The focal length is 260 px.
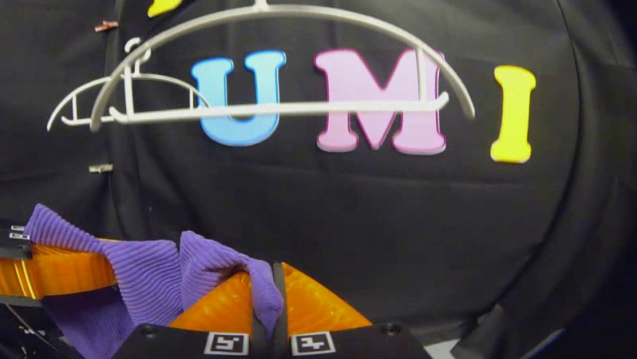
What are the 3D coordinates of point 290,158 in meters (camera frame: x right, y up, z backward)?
(-0.078, 0.065, -0.700)

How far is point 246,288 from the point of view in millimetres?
113

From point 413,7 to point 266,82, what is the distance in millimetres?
514

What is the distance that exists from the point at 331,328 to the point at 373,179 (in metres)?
0.611

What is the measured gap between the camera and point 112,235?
0.877 m

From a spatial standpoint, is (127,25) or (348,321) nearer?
(348,321)

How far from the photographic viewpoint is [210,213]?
2.730 ft

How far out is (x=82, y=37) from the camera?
0.579 metres

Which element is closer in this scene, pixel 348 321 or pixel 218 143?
pixel 348 321

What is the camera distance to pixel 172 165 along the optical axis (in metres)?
0.805

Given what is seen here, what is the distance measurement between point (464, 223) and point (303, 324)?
77.1 cm

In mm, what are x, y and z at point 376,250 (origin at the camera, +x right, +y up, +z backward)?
(182, -246, -743)

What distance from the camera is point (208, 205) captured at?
826 mm

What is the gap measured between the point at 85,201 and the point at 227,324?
1162 millimetres

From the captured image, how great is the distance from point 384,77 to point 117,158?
1015 millimetres

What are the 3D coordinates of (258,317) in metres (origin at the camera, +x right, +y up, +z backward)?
(-0.021, -0.066, -0.089)

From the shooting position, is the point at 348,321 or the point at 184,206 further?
the point at 184,206

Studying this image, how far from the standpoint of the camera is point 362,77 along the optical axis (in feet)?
2.078

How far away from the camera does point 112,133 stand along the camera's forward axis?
2.437 ft

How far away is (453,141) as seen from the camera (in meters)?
0.637

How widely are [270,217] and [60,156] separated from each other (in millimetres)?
902
